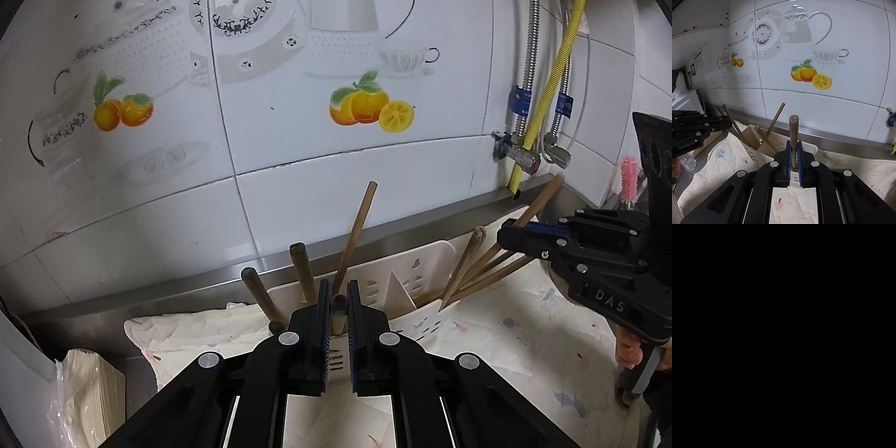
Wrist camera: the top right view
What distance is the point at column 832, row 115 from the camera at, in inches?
Depth: 10.0 inches.
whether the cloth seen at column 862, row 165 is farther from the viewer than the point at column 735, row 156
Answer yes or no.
no
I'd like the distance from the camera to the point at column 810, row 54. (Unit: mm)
Roughly 204 millimetres from the viewpoint.
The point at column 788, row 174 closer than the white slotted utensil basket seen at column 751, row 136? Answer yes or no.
yes
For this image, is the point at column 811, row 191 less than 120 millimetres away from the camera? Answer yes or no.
no
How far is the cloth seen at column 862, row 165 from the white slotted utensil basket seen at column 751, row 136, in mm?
My estimate is 352 millimetres.
